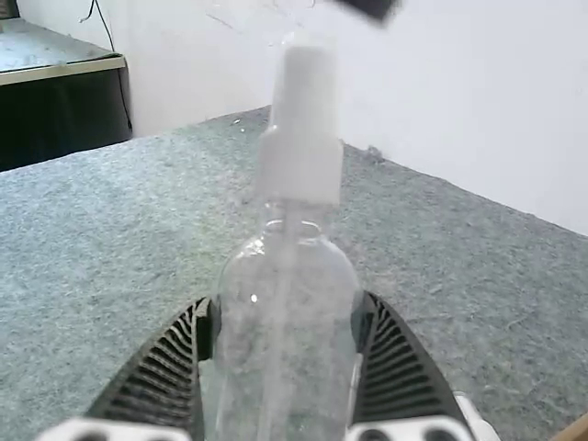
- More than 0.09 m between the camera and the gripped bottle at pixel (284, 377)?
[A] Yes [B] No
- [A] Yes
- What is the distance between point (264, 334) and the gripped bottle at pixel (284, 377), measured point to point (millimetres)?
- 15 mm
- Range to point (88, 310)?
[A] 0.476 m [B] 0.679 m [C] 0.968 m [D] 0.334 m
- [D] 0.334 m
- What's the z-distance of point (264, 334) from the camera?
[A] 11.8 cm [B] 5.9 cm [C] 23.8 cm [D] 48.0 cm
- [A] 11.8 cm
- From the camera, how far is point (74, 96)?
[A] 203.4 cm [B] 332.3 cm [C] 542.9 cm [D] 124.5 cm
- [D] 124.5 cm
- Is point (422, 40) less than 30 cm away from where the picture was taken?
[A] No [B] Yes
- [A] No
